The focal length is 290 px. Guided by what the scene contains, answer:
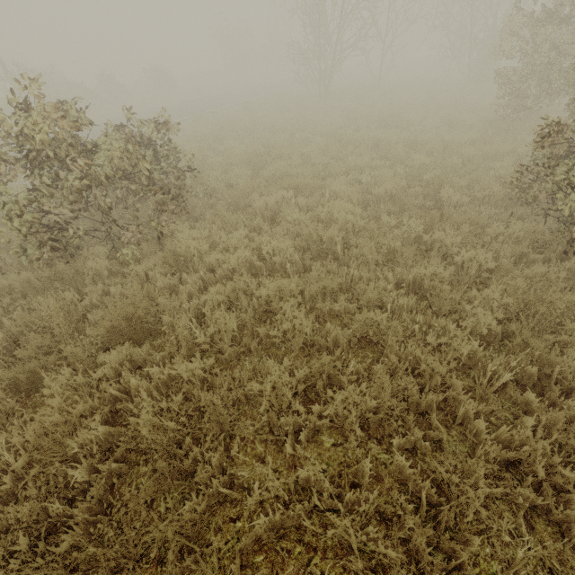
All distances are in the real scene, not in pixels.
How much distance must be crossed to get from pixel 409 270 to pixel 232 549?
157 inches

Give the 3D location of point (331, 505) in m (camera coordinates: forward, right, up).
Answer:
(2.36, 0.37, -1.79)

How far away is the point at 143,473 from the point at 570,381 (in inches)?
181

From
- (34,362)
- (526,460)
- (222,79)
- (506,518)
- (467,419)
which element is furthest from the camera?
(222,79)

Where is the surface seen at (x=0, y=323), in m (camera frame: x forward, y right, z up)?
(4.70, -4.69, -0.59)

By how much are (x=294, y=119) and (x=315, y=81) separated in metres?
6.78

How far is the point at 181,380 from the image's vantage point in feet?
11.4

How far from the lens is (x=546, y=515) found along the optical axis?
235 cm

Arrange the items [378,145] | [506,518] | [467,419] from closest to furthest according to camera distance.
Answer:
[506,518] → [467,419] → [378,145]

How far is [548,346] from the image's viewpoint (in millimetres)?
3223

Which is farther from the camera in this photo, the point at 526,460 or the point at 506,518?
the point at 526,460

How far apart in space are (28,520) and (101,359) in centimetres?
171

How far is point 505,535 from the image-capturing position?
222cm

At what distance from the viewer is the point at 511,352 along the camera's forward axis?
3318 millimetres

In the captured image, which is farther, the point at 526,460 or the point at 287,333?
the point at 287,333

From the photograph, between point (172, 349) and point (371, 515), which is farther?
point (172, 349)

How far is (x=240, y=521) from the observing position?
2.50 m

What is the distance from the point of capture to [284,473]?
2764mm

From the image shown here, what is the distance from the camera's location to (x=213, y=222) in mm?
6711

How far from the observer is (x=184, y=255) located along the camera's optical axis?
16.9ft

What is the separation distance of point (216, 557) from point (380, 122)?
1393 centimetres

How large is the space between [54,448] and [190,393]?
4.35 ft

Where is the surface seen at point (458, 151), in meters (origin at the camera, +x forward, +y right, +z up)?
(8.41, 5.01, 3.98)
